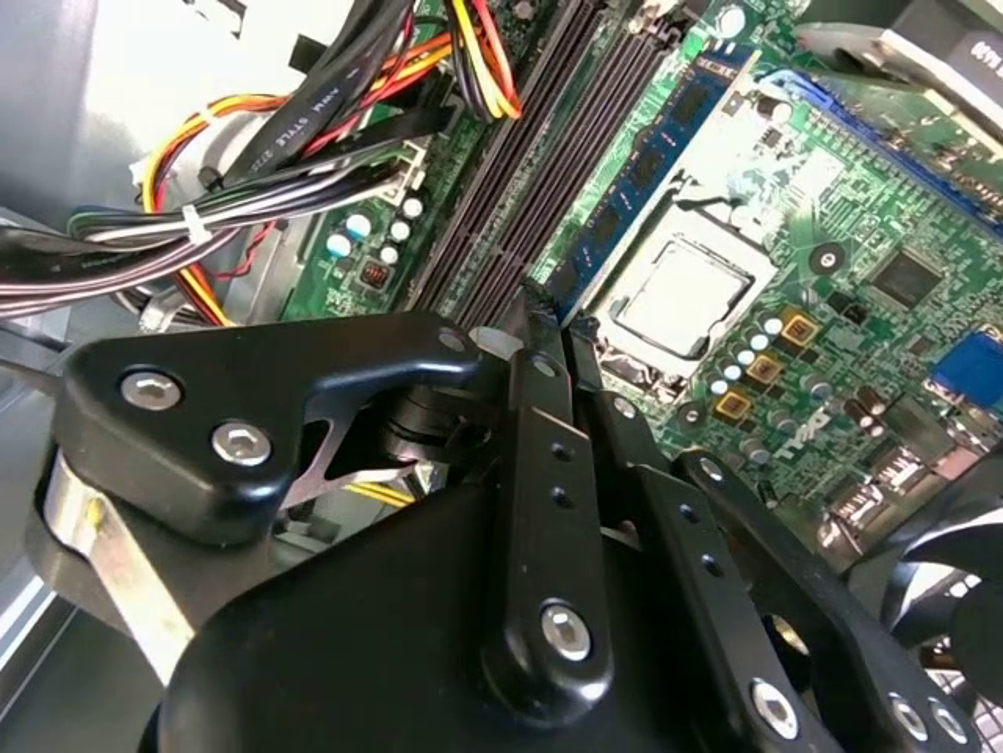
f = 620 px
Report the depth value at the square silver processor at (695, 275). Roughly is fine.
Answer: Its depth is about 21 centimeters.
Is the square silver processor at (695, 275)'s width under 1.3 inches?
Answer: No.
